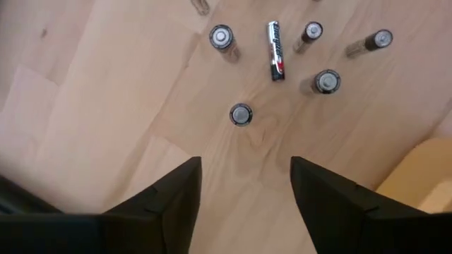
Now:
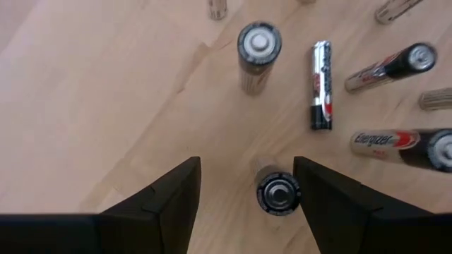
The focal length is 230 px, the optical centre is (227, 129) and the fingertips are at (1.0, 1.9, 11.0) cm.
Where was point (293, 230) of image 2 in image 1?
[269, 145]
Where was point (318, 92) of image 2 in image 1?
[273, 55]
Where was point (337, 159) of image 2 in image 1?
[291, 99]
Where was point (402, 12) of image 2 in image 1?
out of view
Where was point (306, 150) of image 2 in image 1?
[270, 95]
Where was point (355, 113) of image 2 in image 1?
[301, 66]
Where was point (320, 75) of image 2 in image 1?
[273, 44]
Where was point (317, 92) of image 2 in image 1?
[272, 56]
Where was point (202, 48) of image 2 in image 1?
[196, 36]
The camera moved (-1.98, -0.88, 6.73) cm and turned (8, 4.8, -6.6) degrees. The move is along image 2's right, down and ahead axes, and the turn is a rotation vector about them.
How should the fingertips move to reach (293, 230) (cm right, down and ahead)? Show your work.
Match in image 1: (269, 145)
Lens distortion: small
Without the rotation = (269, 145) rotated by (-8, -4.8, 6.6) degrees = (246, 181)
Disparity in y = 181 - 230 = -49 px
Pixels from centre = 181 - 129 = 52 px
Depth = (focal length * move down - pixels from centre * move ahead) / disparity = (230 * (-0.88) - 52 * 6.73) / (-49) = (-202.4 - 349.96) / (-49) = -552.36 / (-49) = 11.3 cm
Right of the camera = (x - centre x) * depth / focal length = (293 - 227) * 11.3 / 230 = 3.2 cm
Down from the camera = (y - centre y) * depth / focal length = (230 - 129) * 11.3 / 230 = 5.0 cm
From the fingertips = (right, down, depth) - fingertips = (3.2, 5.0, 11.3) - (1.0, 1.9, 11.0) = (2.2, 3.1, 0.3) cm
Between the fingers? no
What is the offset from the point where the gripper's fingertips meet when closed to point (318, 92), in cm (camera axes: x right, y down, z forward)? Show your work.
Match in image 1: (273, 55)
Lens distortion: small
Without the rotation = (273, 55) rotated by (-8, -4.8, 6.6) degrees = (258, 94)
Disparity in x = 258 - 318 = -60 px
Pixels from centre = 258 - 227 = 31 px
Depth = (focal length * move right - pixels from centre * move ahead) / disparity = (230 * (-1.98) - 31 * 6.73) / (-60) = (-455.4 - 208.63) / (-60) = -664.03 / (-60) = 11.1 cm
Right of the camera = (x - centre x) * depth / focal length = (318 - 227) * 11.1 / 230 = 4.4 cm
Down from the camera = (y - centre y) * depth / focal length = (92 - 129) * 11.1 / 230 = -1.8 cm
From the fingertips = (right, down, depth) - fingertips = (4.4, -1.8, 11.1) - (1.0, 1.9, 11.0) = (3.4, -3.7, 0.1) cm
Between the fingers? no
